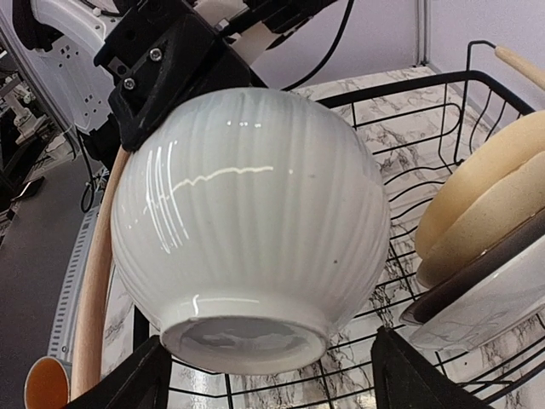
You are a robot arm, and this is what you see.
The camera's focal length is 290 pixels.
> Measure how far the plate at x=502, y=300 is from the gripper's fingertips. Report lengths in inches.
Roughly 5.2 in.
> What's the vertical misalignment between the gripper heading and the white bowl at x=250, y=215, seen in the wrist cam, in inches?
Up 2.1 in.
